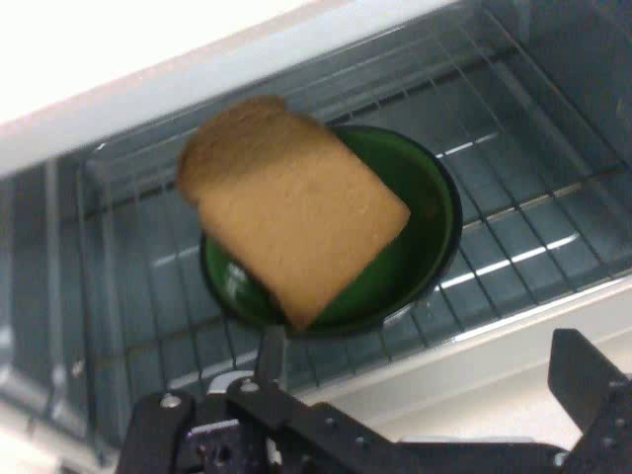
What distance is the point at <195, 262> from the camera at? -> 18.3 inches.
